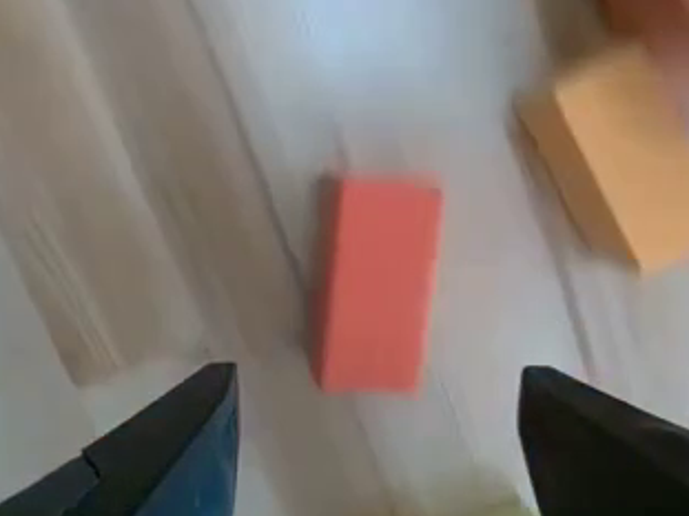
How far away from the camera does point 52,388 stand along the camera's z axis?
217 millimetres

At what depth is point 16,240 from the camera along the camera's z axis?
20.8 cm

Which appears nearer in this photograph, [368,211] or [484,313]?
[368,211]

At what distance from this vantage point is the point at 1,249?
207 mm

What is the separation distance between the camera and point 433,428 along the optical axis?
0.238 metres

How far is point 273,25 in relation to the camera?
0.684 ft

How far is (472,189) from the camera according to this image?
0.226m

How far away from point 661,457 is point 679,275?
186mm

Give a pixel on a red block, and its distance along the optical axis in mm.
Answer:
(375, 284), 194 mm

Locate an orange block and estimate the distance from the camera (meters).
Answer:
(621,158), 0.201 meters

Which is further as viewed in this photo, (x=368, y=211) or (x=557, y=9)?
(x=557, y=9)

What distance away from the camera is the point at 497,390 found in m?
0.239

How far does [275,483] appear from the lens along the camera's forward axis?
23.3cm

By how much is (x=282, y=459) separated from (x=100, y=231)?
0.093 metres

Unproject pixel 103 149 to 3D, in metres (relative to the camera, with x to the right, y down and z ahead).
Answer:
(-0.071, -0.032, 0.207)

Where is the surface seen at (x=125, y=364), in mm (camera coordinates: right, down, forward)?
(-68, 33, 219)

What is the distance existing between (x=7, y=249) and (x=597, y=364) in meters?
0.191

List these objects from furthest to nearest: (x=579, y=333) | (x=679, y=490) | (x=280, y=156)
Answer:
(x=579, y=333)
(x=280, y=156)
(x=679, y=490)

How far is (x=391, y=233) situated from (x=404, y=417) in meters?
0.073
